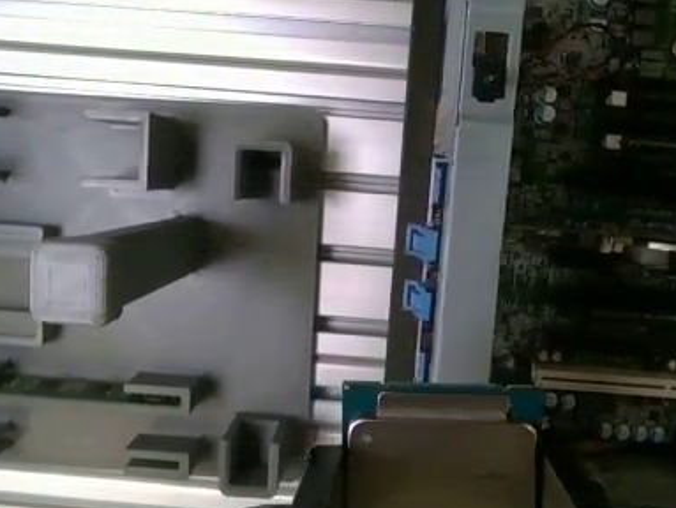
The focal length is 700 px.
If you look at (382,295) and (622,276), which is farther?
(382,295)

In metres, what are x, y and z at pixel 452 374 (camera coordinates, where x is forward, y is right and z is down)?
(0.210, 0.035, 0.037)

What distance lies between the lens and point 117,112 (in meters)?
0.353

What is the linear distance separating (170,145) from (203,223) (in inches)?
1.75

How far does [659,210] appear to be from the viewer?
34.4 centimetres

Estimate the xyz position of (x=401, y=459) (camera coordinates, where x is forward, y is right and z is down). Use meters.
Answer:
(0.157, 0.014, 0.047)

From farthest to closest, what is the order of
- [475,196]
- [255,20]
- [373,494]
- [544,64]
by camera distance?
[255,20]
[544,64]
[475,196]
[373,494]

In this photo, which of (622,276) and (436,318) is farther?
(622,276)

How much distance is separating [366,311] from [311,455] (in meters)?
0.233

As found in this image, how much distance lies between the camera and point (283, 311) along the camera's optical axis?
385mm

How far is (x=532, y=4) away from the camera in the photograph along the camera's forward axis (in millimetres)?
338

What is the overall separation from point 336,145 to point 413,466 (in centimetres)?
24.4

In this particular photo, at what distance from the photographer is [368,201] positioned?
1.238ft

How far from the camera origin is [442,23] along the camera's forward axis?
0.343 meters

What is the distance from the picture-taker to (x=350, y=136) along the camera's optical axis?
0.374 metres

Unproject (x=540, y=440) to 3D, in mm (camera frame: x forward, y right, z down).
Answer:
(154, 46, 42)

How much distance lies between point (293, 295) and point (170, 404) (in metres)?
0.086

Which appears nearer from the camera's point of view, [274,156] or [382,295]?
[274,156]

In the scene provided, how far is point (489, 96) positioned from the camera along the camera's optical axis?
0.199 m

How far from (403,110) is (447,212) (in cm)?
16.9

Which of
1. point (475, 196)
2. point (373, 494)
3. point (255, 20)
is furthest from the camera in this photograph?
point (255, 20)

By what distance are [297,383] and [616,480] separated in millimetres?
173

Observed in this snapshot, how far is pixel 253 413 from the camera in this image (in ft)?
1.291
